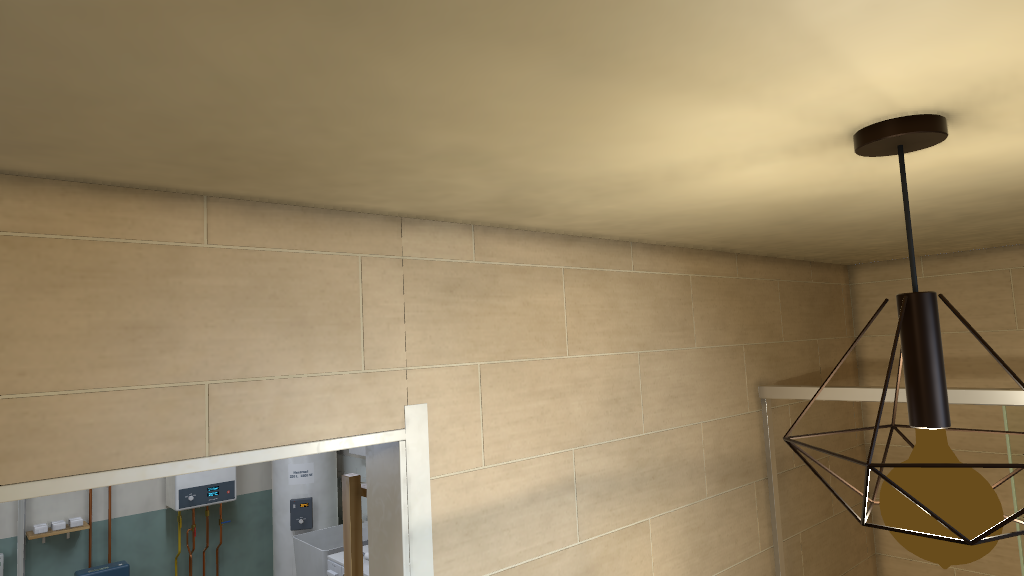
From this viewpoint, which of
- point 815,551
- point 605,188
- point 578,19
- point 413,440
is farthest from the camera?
point 815,551

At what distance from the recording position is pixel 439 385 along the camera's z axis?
3.918 feet

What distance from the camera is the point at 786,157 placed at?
2.977ft

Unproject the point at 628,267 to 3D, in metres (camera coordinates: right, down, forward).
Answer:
(0.288, -0.051, 1.596)

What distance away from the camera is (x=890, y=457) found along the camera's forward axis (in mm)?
2356

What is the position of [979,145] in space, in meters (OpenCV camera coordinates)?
(0.650, -0.198, 0.896)

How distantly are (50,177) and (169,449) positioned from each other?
1.276ft

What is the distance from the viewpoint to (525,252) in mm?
1372

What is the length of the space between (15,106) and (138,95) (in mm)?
121

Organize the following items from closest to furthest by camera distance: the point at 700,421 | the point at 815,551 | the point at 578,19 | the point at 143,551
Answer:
the point at 578,19, the point at 700,421, the point at 815,551, the point at 143,551

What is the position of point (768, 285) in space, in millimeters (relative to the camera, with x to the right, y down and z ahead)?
(818, -8, 2055)

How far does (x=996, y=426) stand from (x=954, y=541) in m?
1.84

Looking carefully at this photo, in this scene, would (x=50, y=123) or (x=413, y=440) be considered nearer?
(x=50, y=123)

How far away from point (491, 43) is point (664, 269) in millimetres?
1254

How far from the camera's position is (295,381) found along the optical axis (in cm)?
101.7

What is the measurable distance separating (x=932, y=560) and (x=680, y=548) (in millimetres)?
954

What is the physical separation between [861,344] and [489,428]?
1804 mm

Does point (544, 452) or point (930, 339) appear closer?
point (930, 339)

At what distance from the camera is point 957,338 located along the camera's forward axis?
7.241ft

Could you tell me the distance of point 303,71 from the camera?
0.56 meters

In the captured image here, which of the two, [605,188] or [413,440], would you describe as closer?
[605,188]

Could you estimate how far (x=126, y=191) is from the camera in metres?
0.89

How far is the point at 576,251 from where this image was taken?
1.48m
